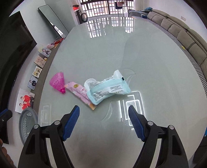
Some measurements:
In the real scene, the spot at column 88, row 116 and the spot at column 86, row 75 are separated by 14.2 centimetres, point to point.
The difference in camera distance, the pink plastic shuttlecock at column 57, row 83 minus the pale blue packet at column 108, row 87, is 4.5 centimetres.
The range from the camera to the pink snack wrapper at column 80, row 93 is 22.2 centimetres.
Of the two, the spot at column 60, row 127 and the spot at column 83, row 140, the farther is the spot at column 83, row 140.
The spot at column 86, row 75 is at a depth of 27.2 centimetres.
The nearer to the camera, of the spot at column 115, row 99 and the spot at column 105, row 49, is the spot at column 115, row 99.
